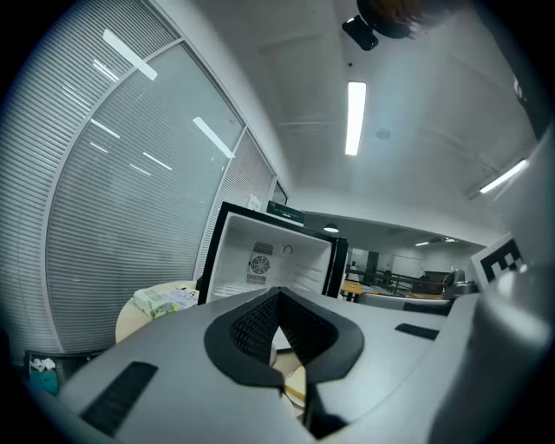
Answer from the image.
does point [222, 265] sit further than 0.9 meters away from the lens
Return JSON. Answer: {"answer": false}
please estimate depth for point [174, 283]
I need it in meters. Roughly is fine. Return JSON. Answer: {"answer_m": 0.67}
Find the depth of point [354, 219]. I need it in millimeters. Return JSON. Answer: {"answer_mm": 2692}
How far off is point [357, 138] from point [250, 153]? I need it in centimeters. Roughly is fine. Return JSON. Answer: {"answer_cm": 155}
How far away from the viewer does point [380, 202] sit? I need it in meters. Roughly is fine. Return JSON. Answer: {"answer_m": 2.43}
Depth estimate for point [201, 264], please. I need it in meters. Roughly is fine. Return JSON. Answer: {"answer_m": 1.11}
